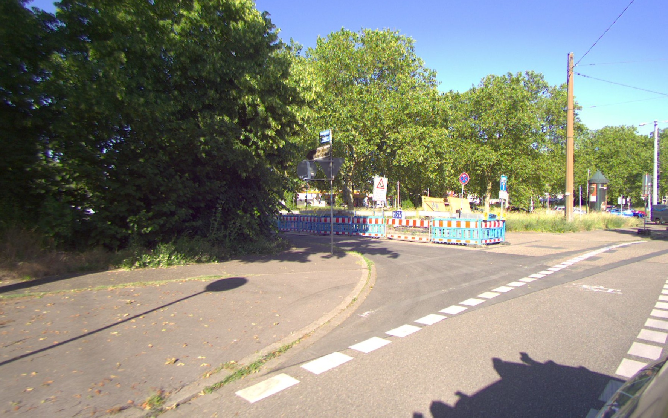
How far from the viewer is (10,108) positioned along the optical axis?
9775 millimetres

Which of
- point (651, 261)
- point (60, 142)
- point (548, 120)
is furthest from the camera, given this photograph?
point (548, 120)

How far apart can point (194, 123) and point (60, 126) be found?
3.15 metres

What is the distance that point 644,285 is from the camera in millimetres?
7378

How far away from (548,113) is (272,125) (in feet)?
134

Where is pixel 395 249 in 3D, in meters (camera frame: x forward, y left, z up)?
(13.44, -2.21, -1.39)

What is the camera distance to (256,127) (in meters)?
10.5

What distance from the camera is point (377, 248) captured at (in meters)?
13.6

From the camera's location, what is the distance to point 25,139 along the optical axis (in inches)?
369

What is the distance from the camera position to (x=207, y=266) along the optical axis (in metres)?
7.89

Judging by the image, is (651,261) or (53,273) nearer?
(53,273)

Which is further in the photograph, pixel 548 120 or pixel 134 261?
pixel 548 120

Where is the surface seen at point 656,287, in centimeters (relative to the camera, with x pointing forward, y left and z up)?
(717, -609, -142)

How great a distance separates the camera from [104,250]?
962 centimetres

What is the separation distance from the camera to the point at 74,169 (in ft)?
26.3

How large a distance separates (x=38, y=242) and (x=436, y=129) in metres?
25.7

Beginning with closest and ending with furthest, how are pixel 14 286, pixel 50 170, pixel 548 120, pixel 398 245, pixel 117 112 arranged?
pixel 14 286 → pixel 50 170 → pixel 117 112 → pixel 398 245 → pixel 548 120

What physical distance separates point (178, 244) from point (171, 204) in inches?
40.5

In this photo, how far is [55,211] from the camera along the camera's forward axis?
7.57 metres

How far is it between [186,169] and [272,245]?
10.1ft

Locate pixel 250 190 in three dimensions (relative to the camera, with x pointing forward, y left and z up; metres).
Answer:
(11.39, 2.56, 0.53)

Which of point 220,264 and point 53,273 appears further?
point 220,264

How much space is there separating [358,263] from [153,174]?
5.43 metres
